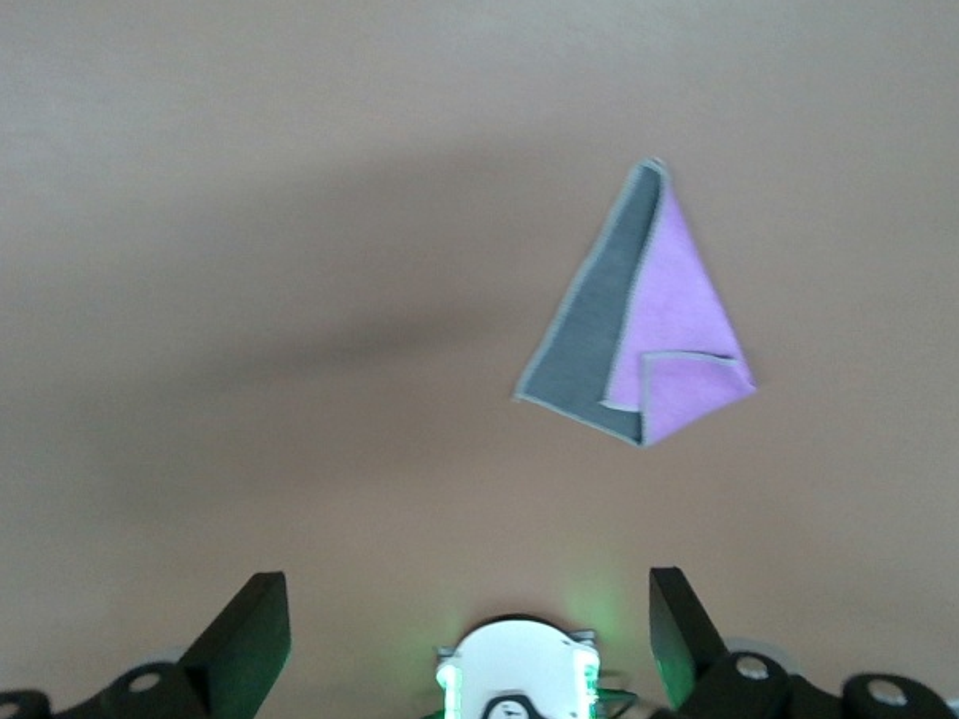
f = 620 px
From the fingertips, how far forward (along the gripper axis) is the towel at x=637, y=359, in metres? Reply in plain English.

The forward distance from the fingertips along the tool axis to the towel at x=637, y=359 is 0.401 m.

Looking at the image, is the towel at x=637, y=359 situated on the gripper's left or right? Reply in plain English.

To grasp the towel at x=637, y=359, the jaws have to slide right.

